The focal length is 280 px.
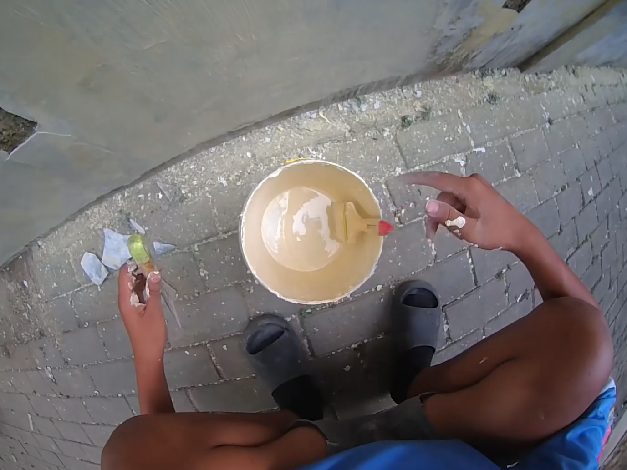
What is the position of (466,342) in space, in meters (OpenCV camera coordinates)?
(0.383, 0.262, 0.581)

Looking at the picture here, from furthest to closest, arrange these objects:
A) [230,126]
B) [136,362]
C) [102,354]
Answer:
[102,354]
[230,126]
[136,362]

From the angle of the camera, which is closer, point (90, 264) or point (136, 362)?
point (136, 362)

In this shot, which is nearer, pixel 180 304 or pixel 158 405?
pixel 158 405

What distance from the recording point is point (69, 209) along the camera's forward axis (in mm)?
433

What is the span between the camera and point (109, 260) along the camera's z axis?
506 mm

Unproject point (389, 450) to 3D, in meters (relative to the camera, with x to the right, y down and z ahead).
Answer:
(0.085, 0.220, 0.218)

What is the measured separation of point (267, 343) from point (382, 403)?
31.1 cm

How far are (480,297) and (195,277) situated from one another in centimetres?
65.5

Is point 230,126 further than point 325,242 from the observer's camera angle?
No

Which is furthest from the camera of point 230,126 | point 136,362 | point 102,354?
point 102,354

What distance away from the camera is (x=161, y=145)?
409mm

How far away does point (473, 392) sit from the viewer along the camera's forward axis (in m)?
0.247

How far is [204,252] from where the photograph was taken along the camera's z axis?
54.3cm

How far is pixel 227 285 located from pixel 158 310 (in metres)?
0.233

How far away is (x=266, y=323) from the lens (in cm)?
52.7

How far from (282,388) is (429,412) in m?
0.308

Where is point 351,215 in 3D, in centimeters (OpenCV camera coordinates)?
(6.0, -3.1, 43.6)

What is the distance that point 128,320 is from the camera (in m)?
0.296

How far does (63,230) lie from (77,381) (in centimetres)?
43.7

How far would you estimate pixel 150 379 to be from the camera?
0.972 feet

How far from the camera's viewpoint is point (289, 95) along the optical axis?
436 mm

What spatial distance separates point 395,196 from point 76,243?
2.466 ft
